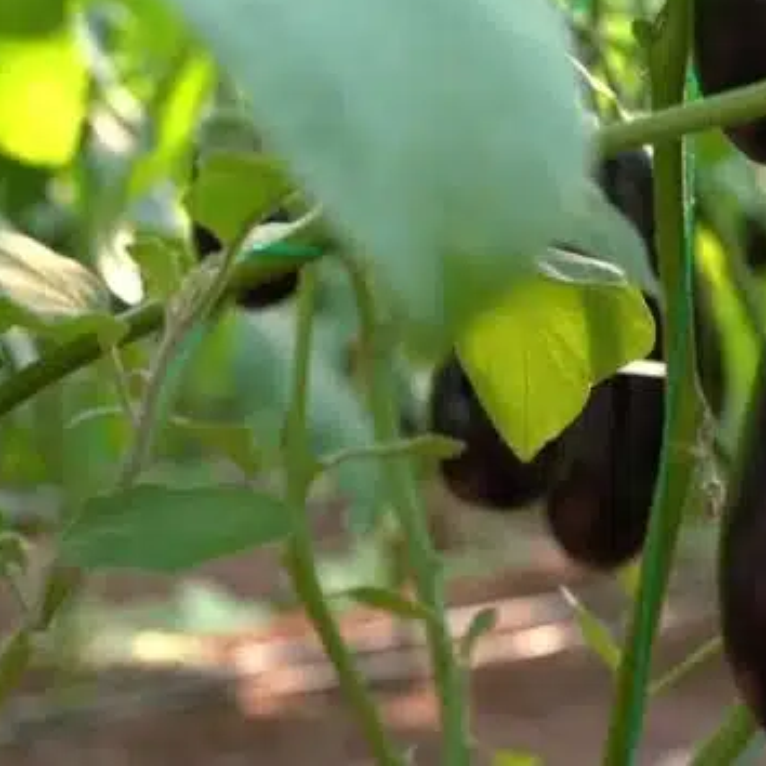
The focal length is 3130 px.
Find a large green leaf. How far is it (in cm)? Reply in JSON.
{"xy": [334, 7], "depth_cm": 72.9}
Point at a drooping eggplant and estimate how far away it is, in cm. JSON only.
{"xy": [626, 416], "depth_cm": 141.7}
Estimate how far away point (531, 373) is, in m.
1.222
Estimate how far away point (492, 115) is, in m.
0.736
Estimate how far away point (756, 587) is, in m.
1.099
